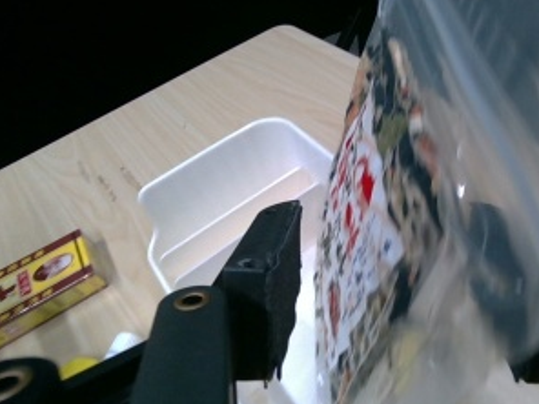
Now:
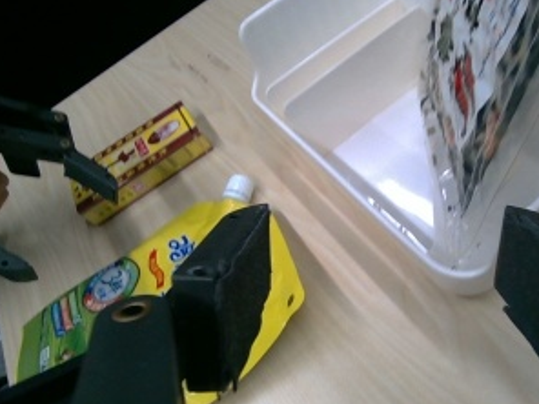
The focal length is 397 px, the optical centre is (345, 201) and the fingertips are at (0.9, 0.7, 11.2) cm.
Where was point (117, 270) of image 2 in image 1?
out of view
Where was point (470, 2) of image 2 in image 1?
[339, 246]
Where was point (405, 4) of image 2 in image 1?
[310, 175]
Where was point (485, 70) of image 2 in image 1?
[345, 320]
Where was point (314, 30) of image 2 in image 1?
[220, 189]
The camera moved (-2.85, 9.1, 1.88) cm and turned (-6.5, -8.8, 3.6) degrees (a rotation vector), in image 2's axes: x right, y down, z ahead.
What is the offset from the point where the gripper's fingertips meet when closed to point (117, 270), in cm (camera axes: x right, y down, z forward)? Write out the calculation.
Match in image 1: out of view, so can't triangulate
Depth by eye ≈ 28.6 cm
Right of the camera ≈ -16.6 cm
Down from the camera ≈ 5.0 cm
From the fingertips = (right, down, depth) − fingertips = (-16.6, 5.0, 28.6) − (0.9, 0.7, 11.2) = (-17.5, 4.3, 17.4) cm
Is that point where the fingertips would close? no
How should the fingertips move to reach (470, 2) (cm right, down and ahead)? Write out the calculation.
Match in image 1: (339, 246)
Lens distortion: small
Without the rotation = (339, 246) rotated by (6.5, 8.8, -3.6) degrees = (402, 199)
Parallax in y = 199 − 2 = 197 px
Pixels from centre = 199 − 201 = -2 px
Depth = (focal length × move down − pixels from centre × move ahead) / parallax = (397 × 9.1 − (-2) × 1.88) / 197 = (3612.7 − (-3.76)) / 197 = 3616.46 / 197 = 18.4 cm
Right of the camera = (x − centre x) × depth / focal length = (470 − 345) × 18.4 / 397 = 5.8 cm
Down from the camera = (y − centre y) × depth / focal length = (2 − 201) × 18.4 / 397 = -9.2 cm
From the fingertips = (right, down, depth) − fingertips = (5.8, -9.2, 18.4) − (0.9, 0.7, 11.2) = (4.9, -9.9, 7.2) cm
Is that point where the fingertips would close? no
